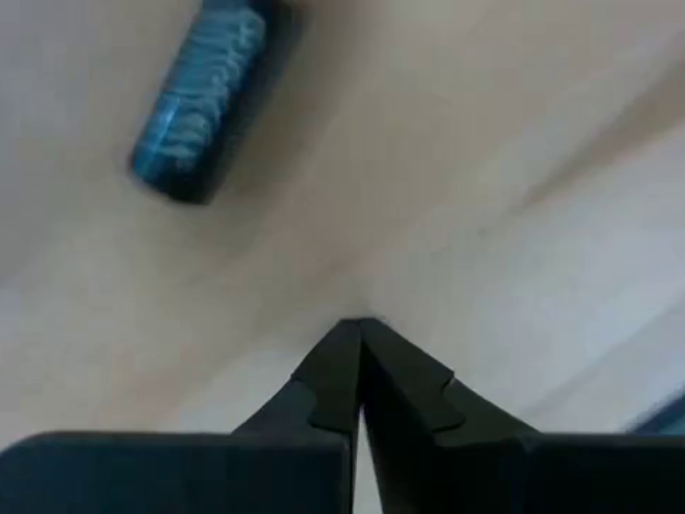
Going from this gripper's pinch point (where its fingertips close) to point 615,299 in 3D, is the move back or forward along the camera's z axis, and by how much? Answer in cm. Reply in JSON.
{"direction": "forward", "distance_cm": 2.3}

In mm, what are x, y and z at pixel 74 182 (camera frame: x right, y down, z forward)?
(-44, -12, 73)

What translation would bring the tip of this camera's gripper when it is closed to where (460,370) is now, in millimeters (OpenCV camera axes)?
(28, 11, 19)

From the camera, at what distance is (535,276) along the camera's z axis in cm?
11.8

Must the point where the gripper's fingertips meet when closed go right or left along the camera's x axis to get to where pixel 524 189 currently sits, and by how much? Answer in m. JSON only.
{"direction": "right", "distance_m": 0.035}

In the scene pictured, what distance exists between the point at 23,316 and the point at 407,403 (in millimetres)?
71

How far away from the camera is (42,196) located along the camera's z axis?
0.238ft

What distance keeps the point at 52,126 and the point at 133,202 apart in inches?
0.65

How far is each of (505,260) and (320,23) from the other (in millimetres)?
69

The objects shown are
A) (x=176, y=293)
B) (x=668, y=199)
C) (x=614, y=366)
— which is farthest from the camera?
(x=614, y=366)

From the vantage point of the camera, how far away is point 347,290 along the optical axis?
0.102 metres

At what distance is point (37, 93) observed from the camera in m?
0.065

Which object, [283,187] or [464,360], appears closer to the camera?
[283,187]

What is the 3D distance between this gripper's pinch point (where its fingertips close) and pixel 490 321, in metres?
0.036

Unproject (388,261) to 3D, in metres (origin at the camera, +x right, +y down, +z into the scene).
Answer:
(0.010, 0.001, 0.102)

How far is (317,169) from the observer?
0.085 meters

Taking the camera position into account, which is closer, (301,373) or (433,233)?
(301,373)

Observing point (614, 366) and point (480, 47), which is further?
point (614, 366)

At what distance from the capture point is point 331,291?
10.1 cm

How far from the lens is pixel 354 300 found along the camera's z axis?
4.11 inches

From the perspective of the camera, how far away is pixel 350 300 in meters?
0.104

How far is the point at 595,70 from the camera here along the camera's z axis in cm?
9.2

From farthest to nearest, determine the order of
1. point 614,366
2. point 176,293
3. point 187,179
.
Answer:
point 614,366
point 176,293
point 187,179

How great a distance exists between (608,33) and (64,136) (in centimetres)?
9.8

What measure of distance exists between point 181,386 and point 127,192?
0.156 feet

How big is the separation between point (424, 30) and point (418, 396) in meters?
0.059

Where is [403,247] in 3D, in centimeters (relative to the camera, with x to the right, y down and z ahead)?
(1.3, -0.2, 10.1)
